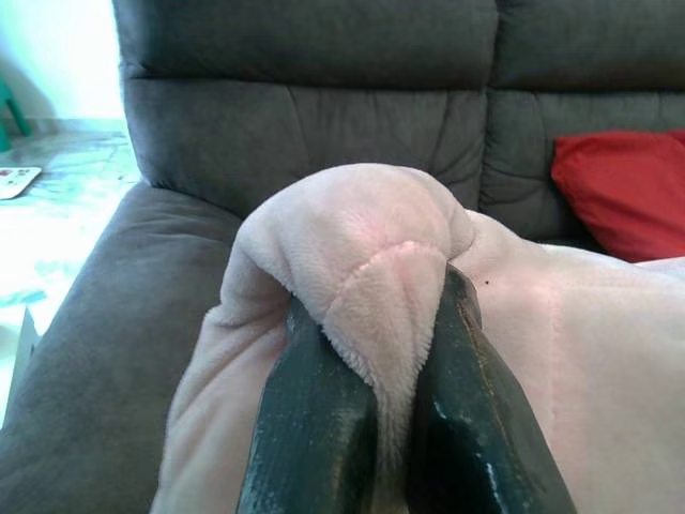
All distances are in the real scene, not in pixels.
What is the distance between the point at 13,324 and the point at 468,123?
0.963 m

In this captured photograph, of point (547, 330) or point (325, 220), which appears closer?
point (325, 220)

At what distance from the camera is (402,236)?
0.221 ft

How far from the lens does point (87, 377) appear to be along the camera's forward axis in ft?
1.347

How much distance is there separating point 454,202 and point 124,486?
14.34 inches

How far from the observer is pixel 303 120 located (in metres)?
0.793

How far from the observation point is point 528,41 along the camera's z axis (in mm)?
875

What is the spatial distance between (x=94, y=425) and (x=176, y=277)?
8.69 inches

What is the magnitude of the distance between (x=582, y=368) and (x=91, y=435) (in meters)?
0.398

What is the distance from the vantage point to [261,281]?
95mm

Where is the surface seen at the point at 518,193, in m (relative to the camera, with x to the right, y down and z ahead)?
(0.375, -0.141, 0.955)

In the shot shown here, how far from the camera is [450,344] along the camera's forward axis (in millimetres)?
60

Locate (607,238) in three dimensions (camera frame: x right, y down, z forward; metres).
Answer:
(0.509, -0.037, 0.851)

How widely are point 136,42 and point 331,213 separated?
807 millimetres

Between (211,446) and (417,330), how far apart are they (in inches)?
2.41

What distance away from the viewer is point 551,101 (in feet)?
3.061

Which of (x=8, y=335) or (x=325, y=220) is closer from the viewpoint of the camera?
(x=325, y=220)

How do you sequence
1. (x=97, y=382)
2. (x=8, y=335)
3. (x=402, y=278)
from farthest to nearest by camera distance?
(x=8, y=335)
(x=97, y=382)
(x=402, y=278)

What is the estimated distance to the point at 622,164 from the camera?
0.917 m

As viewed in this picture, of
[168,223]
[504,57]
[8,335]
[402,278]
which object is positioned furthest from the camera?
[504,57]

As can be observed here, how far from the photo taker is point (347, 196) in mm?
72

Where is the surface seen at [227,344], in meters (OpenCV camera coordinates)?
(-0.031, 0.022, 0.112)
